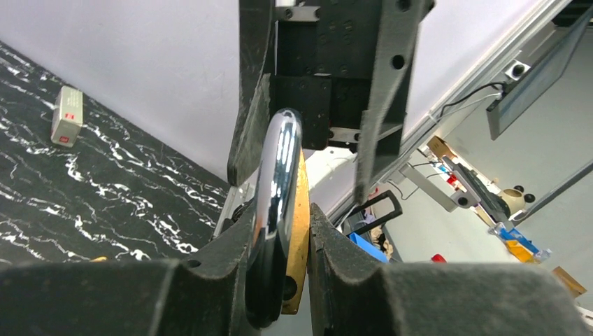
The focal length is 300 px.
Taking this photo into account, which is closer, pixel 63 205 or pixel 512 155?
pixel 63 205

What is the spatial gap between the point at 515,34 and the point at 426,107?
0.232 m

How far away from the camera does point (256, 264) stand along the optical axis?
0.093m

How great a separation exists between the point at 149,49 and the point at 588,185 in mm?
3143

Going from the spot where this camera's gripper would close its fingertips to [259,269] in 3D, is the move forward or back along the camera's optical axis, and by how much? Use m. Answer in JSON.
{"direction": "back", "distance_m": 0.057}

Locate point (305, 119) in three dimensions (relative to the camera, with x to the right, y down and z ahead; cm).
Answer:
(1.0, -3.5, 20.4)

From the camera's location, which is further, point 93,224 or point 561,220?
point 561,220

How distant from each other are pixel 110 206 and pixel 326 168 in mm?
383

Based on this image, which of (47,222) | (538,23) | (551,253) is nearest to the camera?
(47,222)

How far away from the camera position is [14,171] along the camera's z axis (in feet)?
1.484

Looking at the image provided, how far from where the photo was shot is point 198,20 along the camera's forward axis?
2.151 feet

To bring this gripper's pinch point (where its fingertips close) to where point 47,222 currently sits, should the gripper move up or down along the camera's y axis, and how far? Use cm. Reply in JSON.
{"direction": "down", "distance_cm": 5.6}

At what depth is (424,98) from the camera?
747mm

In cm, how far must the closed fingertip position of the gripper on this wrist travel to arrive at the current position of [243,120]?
4.9

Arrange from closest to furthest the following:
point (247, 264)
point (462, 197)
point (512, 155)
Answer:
point (247, 264) → point (462, 197) → point (512, 155)

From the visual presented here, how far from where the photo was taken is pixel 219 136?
783mm

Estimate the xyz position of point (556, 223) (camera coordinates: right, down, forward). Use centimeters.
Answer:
(210.4, 41.6, 235.9)

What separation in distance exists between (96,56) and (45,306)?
836mm

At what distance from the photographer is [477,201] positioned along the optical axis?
2.070ft

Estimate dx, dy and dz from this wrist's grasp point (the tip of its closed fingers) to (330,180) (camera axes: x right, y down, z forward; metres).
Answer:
(0.112, 0.008, 0.695)

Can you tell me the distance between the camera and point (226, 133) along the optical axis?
77.8 centimetres

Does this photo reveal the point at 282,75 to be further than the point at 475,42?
No

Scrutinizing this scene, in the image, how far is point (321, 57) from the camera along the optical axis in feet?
0.623

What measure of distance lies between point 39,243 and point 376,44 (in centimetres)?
47.9

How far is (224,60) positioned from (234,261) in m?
0.692

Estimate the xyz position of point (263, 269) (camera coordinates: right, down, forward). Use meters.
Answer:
(-0.009, 0.030, 0.093)

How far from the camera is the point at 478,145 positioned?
3286mm
